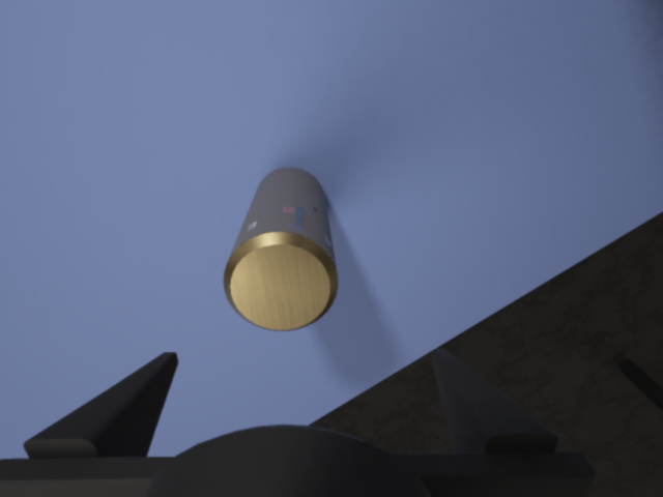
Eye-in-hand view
point (176, 165) camera range: 279 millimetres.
viewer distance to the can seen at (283, 255): 167 millimetres.
depth order point (31, 284) vs point (138, 40) - farther: Point (31, 284).
nearer item, point (304, 235) vs point (468, 203): Point (304, 235).
depth reading for point (320, 321): 345 millimetres.
depth reading for point (423, 150): 286 millimetres.
